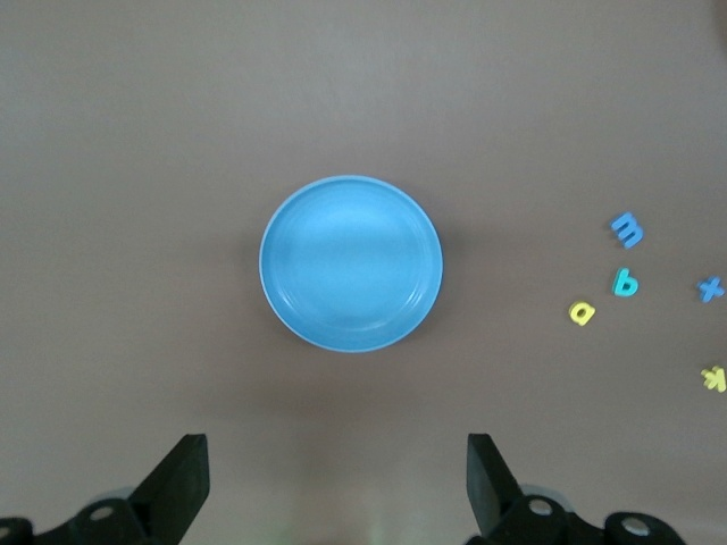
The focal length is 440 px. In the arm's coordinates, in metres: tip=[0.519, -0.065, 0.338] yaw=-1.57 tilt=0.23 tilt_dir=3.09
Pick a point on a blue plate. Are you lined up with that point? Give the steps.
Blue plate: pixel (352, 250)
Where the gripper would land: (360, 238)
Gap right in the picture ≈ -0.009 m
Gap up in the picture ≈ -0.013 m
Picture right, in the arm's axes = (cos(yaw), sin(yaw)) = (cos(-1.57), sin(-1.57)) = (0.001, -1.000)
Picture up, in the arm's axes = (-sin(yaw), cos(yaw)) = (1.000, 0.001)
Move = gap right × picture right + gap up × picture up = -0.009 × (0.001, -1.000) + (-0.013) × (1.000, 0.001) = (-0.013, 0.009) m
New position = tip + move = (0.519, -0.065) + (-0.013, 0.009) = (0.506, -0.056) m
Distance to move = √((-0.013)² + 0.009²) = 0.016 m
Lined up (within 0.02 m)? 0.016 < 0.02, so yes
